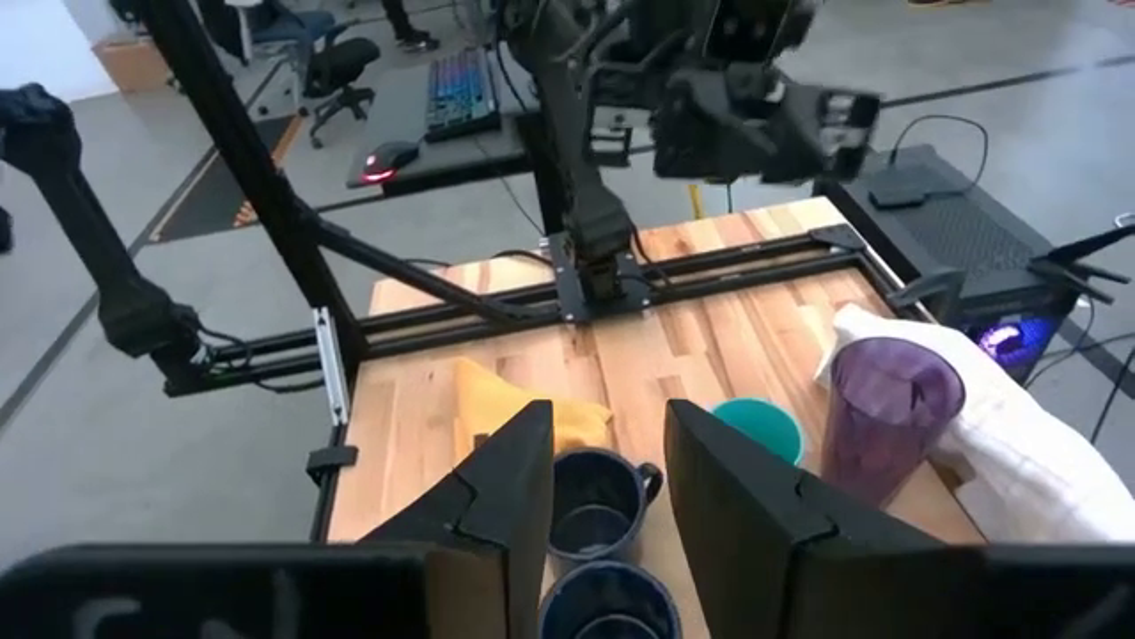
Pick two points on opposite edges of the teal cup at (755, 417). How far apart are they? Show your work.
Actual size ≈ 6.7 cm
Edges: (729, 400), (804, 448)
Size in pixels = √((804 - 729)² + (448 - 400)²) = 89 px
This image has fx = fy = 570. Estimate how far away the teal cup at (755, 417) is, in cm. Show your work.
Distance from the camera = focal length × actual size / size in pixels = 570 × 6.7 / 89 = 42.9 cm
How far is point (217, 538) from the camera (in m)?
1.642
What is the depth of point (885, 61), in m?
3.356
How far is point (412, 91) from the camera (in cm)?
136.3
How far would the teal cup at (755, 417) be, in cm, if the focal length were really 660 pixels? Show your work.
Distance from the camera = focal length × actual size / size in pixels = 660 × 6.7 / 89 = 49.7 cm
